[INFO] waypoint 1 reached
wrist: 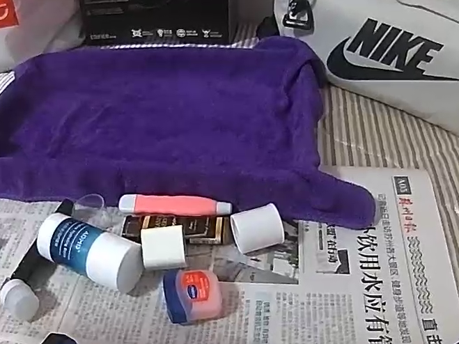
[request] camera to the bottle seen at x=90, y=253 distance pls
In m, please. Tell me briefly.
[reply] Somewhere near 0.266 m.
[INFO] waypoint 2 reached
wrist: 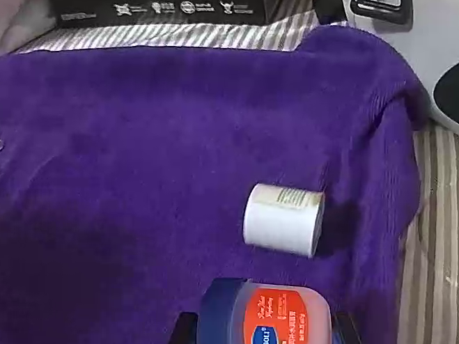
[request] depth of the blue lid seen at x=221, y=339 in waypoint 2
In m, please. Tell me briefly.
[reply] That's 0.105 m.
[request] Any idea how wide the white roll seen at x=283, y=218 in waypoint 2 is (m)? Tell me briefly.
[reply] Around 0.034 m, I'd say.
